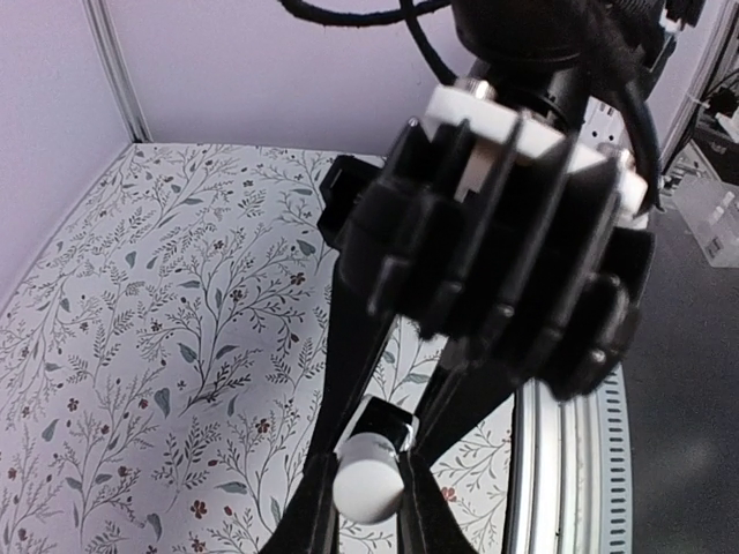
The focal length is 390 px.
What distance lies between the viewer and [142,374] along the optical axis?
0.38 metres

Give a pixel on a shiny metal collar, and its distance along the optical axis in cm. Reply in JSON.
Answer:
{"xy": [389, 425], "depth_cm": 11.2}

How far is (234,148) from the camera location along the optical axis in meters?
0.64

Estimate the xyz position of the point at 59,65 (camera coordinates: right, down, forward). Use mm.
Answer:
(-519, -350, 462)

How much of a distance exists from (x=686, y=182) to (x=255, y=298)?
73.8 cm

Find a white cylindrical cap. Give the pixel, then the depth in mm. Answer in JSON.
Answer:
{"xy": [370, 487], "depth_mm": 76}

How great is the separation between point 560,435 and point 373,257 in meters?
0.39

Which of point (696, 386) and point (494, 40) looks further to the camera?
point (696, 386)

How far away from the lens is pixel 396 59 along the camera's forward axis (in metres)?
0.54

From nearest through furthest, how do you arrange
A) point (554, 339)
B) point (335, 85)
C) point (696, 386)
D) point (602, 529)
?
1. point (554, 339)
2. point (602, 529)
3. point (696, 386)
4. point (335, 85)

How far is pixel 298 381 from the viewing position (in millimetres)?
382

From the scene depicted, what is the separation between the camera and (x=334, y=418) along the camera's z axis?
0.12 metres

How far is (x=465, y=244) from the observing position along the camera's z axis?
37 millimetres

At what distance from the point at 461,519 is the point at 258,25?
697 millimetres

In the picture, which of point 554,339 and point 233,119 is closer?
point 554,339

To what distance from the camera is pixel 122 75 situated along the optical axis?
60.0 cm

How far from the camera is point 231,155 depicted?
62.4cm

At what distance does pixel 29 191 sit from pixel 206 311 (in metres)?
0.40

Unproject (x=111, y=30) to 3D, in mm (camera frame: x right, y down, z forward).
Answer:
(-469, -444, 526)
